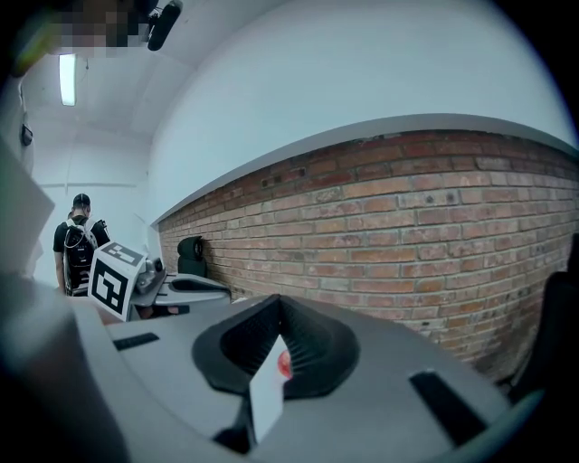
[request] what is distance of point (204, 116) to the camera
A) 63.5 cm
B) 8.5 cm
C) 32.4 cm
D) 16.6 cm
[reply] A) 63.5 cm
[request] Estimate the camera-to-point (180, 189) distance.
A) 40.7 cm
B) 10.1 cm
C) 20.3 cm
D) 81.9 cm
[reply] D) 81.9 cm
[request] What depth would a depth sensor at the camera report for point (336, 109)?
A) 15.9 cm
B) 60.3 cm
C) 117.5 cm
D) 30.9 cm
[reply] D) 30.9 cm
